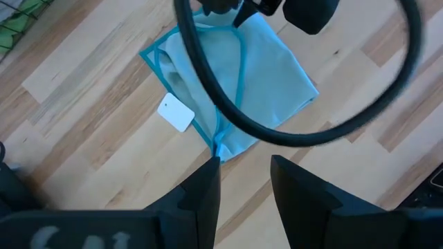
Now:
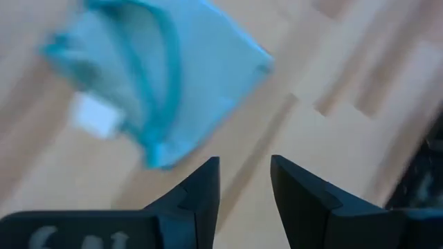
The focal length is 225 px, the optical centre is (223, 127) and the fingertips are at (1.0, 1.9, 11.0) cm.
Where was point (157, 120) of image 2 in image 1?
[221, 124]
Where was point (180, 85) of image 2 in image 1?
[242, 99]
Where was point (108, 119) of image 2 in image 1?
[184, 115]
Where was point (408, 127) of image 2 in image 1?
[418, 166]
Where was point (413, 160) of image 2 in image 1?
[416, 193]
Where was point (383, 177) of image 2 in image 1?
[388, 200]
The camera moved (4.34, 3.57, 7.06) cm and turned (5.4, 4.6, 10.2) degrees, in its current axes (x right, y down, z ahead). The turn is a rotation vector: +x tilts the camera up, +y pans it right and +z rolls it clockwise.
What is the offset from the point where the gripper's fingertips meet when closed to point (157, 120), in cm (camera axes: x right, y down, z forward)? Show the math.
Match in image 1: (221, 124)
Lens distortion: small
With the camera's turn undone = (221, 124) rotated by (-5.4, -4.6, -10.2) degrees = (204, 147)
Disparity in x = 204 − 157 = 47 px
Pixels from centre = 204 − 223 = -19 px
Depth = (focal length × move right − pixels from centre × move ahead) ÷ disparity = (225 × 4.34 − (-19) × 7.06) ÷ 47 = (976.5 − (-134.14)) ÷ 47 = 1110.64 ÷ 47 = 23.6 cm
Right of the camera = (x − centre x) × depth ÷ focal length = (157 − 223) × 23.6 ÷ 225 = -6.9 cm
Down from the camera = (y − centre y) × depth ÷ focal length = (120 − 127) × 23.6 ÷ 225 = -0.7 cm
From the fingertips = (right, down, depth) − fingertips = (-6.9, -0.7, 23.6) − (1.0, 1.9, 11.0) = (-7.9, -2.6, 12.6) cm
Would closing now pinch that exact spot? no
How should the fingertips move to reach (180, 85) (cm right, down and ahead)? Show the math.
Match in image 1: (242, 99)
Lens distortion: small
With the camera's turn undone = (242, 99) rotated by (-5.4, -4.6, -10.2) degrees = (221, 119)
Disparity in x = 221 − 180 = 41 px
Pixels from centre = 221 − 223 = -2 px
Depth = (focal length × move right − pixels from centre × move ahead) ÷ disparity = (225 × 4.34 − (-2) × 7.06) ÷ 41 = (976.5 − (-14.12)) ÷ 41 = 990.62 ÷ 41 = 24.2 cm
Right of the camera = (x − centre x) × depth ÷ focal length = (180 − 223) × 24.2 ÷ 225 = -4.6 cm
Down from the camera = (y − centre y) × depth ÷ focal length = (85 − 127) × 24.2 ÷ 225 = -4.5 cm
From the fingertips = (right, down, depth) − fingertips = (-4.6, -4.5, 24.2) − (1.0, 1.9, 11.0) = (-5.6, -6.4, 13.2) cm
Would closing now pinch that exact spot? no
